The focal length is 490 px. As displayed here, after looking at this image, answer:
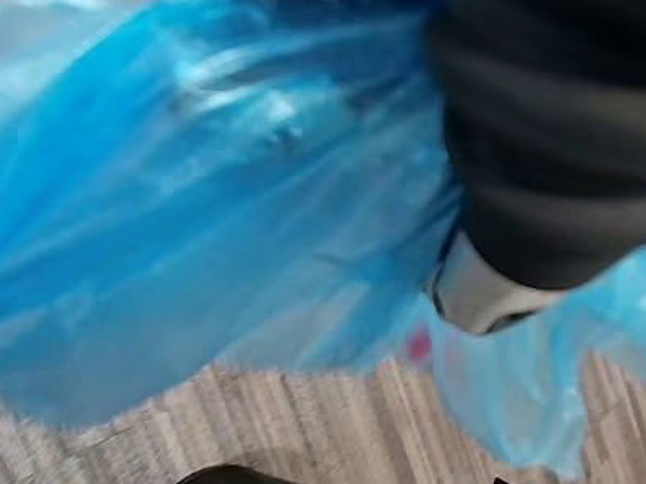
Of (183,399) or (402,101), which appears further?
(183,399)

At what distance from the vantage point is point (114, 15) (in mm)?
92

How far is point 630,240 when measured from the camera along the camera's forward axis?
63 mm

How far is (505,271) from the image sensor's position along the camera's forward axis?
0.257ft

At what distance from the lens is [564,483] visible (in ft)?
3.146

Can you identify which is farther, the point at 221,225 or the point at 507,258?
the point at 221,225

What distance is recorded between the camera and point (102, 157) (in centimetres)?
9.5

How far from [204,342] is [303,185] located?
0.044 metres

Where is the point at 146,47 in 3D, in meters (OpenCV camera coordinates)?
(-0.028, -0.031, 0.087)

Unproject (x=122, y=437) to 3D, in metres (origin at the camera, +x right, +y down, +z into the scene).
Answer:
(-0.221, 0.219, 0.575)

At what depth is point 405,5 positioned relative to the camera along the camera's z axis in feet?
0.262

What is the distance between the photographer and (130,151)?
0.094m

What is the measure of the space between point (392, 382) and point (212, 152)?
0.751 metres

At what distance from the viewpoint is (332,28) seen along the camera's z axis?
82 millimetres

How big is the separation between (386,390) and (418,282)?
2.342 ft

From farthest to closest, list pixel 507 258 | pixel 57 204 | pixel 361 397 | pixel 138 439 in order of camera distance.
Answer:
pixel 361 397 → pixel 138 439 → pixel 57 204 → pixel 507 258

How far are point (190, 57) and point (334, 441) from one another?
712 millimetres

